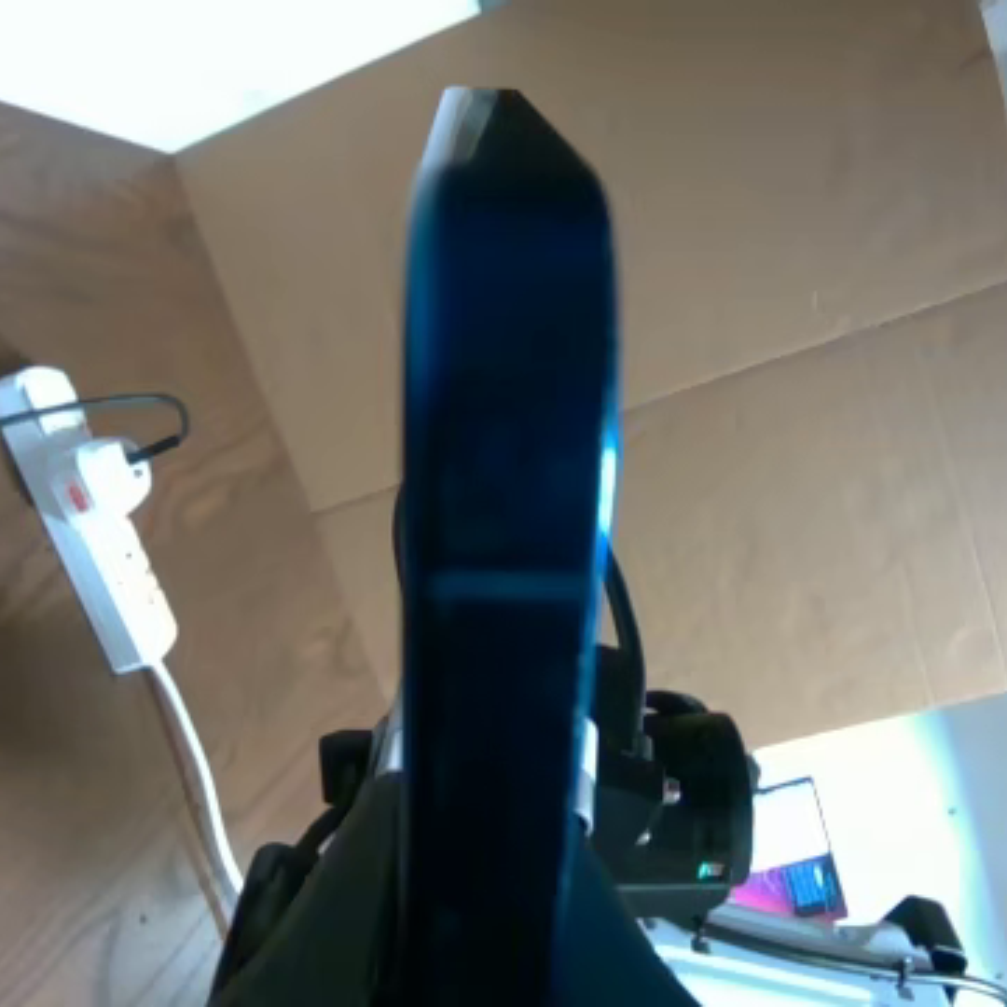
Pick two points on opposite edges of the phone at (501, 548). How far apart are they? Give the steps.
True span ≈ 1.2 cm
Opposite edges: (400, 547), (607, 550)
Span in the image = sqrt((607 - 400)^2 + (550 - 547)^2) = 207 px
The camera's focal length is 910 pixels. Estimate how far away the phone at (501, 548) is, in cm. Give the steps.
Depth = focal length * true span / span in the image = 910 * 1.2 / 207 = 5.3 cm
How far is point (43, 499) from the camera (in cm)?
57.2
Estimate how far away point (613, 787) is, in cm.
27.6
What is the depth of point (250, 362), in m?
0.996
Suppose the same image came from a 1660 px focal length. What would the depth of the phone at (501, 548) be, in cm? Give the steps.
Depth = focal length * true span / span in the image = 1660 * 1.2 / 207 = 9.6 cm
